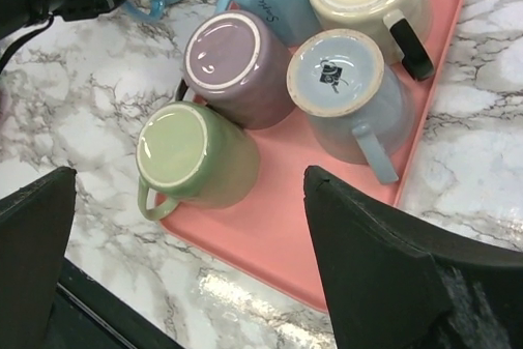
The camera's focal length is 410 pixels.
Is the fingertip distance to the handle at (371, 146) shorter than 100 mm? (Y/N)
N.
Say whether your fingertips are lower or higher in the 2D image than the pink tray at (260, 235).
Higher.
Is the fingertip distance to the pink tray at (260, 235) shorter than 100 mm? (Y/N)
N.
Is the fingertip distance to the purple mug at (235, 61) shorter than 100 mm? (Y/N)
N.
